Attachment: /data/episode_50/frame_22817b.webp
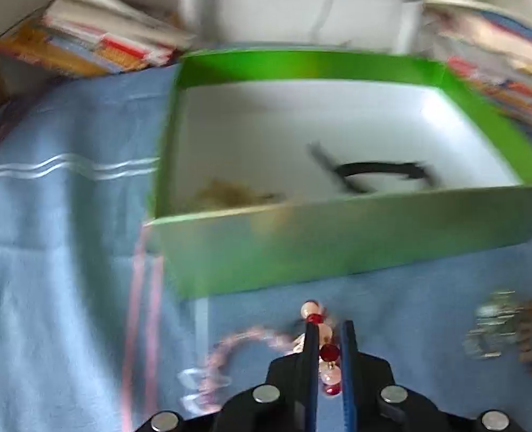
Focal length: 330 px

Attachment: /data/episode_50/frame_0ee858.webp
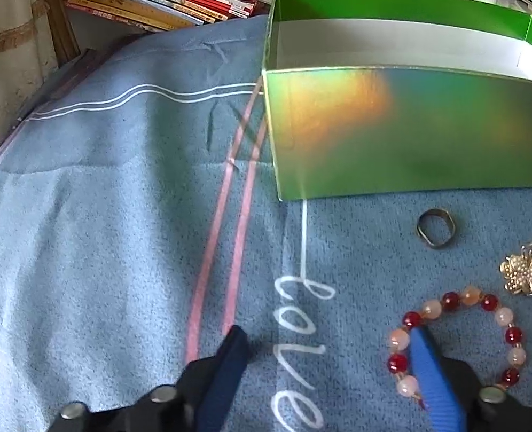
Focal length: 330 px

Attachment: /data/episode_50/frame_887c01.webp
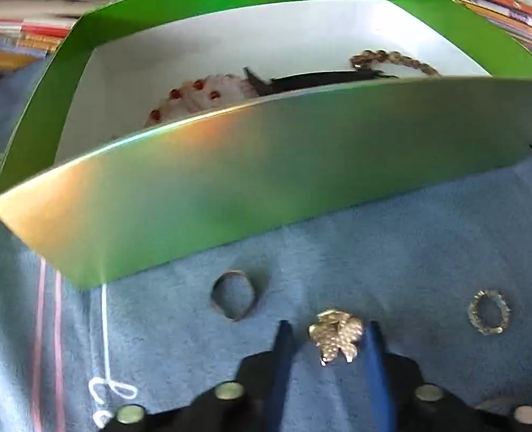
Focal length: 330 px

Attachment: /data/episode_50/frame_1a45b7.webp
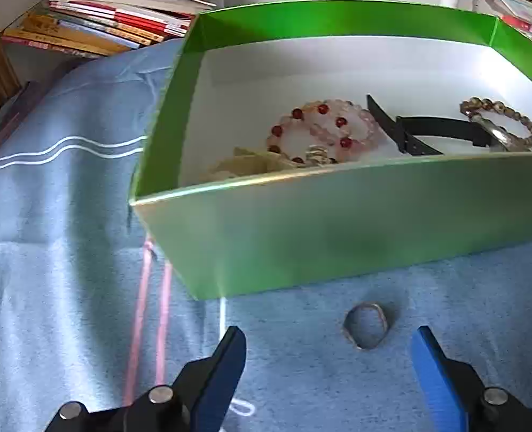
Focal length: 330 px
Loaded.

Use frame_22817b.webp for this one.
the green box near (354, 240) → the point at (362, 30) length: 51.5 centimetres
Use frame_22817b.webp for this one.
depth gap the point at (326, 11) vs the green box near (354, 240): 32.3 centimetres
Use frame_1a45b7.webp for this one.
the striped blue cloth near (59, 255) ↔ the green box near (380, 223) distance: 19.4 centimetres
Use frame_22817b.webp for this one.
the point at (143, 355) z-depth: 17.5 centimetres
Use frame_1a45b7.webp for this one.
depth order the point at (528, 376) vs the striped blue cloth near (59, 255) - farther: The striped blue cloth near (59, 255)
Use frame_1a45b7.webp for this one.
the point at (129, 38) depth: 36.8 centimetres
